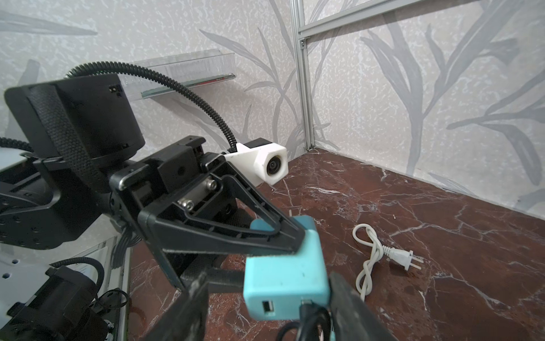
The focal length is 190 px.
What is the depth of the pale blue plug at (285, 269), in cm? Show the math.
True size: about 3.9 cm
Edge pixels: (244, 279), (323, 262)
Size in pixels = sqrt((323 - 244)^2 + (279 - 262)^2) = 81 px
Distance from the camera = focal length * true size / size in pixels = 190 * 3.9 / 81 = 9.1 cm
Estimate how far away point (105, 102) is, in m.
0.14
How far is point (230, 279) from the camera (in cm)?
12.0
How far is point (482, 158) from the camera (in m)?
0.42
